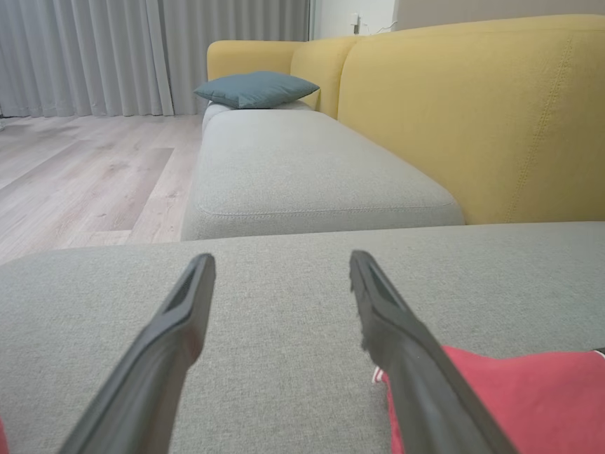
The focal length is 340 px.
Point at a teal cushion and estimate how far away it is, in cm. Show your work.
Location: (263, 89)
Opposite edges: (195, 90), (316, 90)
Apparent span = 316 − 195 = 121 px
True span ≈ 63.8 cm
Depth = focal length × true span ÷ apparent span = 340 × 63.8 ÷ 121 = 179.3 cm
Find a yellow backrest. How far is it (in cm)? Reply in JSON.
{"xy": [519, 104], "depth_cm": 59.9}
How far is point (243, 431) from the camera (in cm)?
21.5
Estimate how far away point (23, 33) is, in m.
3.038
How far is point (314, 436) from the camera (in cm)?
21.3
